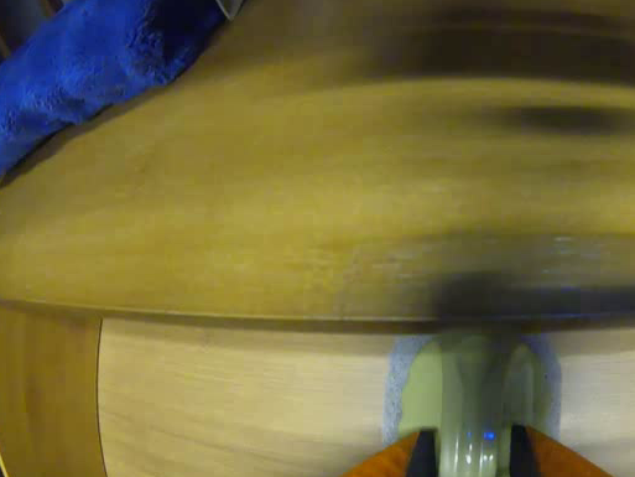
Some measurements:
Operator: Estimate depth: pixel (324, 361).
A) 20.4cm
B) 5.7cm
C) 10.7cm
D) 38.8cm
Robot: A
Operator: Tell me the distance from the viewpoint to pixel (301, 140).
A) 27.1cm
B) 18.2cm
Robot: A
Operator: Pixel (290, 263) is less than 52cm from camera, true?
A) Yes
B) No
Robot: A
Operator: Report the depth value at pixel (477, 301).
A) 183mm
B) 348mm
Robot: A
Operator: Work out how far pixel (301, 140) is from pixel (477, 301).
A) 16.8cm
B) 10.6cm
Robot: A
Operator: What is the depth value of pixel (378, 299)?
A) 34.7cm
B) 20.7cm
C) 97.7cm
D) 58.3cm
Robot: B
